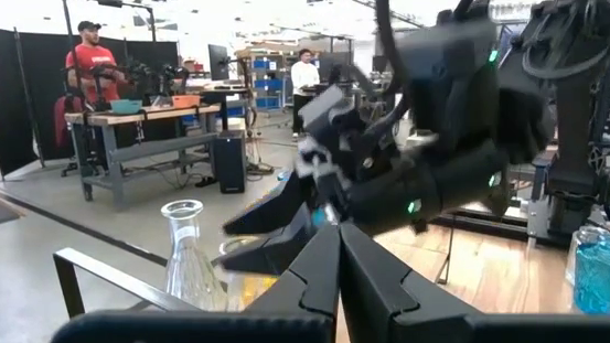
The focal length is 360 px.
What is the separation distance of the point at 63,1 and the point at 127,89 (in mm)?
1702

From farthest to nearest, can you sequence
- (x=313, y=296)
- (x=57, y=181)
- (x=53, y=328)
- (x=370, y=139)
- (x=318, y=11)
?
(x=318, y=11)
(x=57, y=181)
(x=53, y=328)
(x=370, y=139)
(x=313, y=296)

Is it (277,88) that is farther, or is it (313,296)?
(277,88)

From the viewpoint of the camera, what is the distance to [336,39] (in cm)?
512.5

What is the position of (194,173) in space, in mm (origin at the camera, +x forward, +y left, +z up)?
(4148, 1273, -27)

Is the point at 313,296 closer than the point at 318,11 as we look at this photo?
Yes

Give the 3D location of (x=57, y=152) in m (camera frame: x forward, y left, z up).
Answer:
(4.387, 3.030, 0.229)

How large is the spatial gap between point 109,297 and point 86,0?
3.717 m

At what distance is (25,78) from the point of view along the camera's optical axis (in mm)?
4086

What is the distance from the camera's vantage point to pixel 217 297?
0.323 m

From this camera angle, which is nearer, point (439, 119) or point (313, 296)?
point (313, 296)

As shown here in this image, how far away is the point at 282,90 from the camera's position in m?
5.566

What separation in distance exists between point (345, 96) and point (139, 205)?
3.461 meters

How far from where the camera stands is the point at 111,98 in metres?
3.387

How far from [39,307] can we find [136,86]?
2.260 m

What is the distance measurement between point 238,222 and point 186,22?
5450 mm

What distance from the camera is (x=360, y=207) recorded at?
24.1cm

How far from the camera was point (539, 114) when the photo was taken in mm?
253

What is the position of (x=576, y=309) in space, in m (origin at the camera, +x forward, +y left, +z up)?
(0.454, -0.355, -0.180)

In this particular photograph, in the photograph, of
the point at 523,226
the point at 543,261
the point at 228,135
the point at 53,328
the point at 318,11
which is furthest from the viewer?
the point at 318,11

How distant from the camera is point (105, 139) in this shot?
10.338 feet

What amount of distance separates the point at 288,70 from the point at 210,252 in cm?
375.7

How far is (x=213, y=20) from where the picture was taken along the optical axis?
5.149 metres
